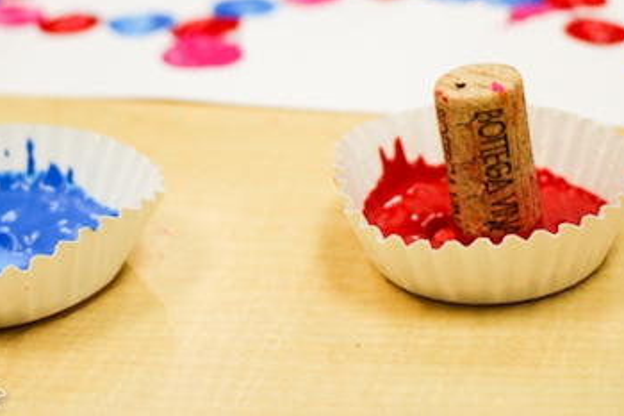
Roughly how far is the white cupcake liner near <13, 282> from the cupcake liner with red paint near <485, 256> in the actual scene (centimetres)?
10.9 centimetres.

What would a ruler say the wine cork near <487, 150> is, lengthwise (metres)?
0.042 metres.

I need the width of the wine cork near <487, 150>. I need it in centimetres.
2.0 centimetres.

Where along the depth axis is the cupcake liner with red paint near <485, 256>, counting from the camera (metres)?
0.446 metres.

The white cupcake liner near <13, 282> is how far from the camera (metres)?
0.443 metres.

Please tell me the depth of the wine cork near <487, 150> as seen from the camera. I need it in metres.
0.457 metres.

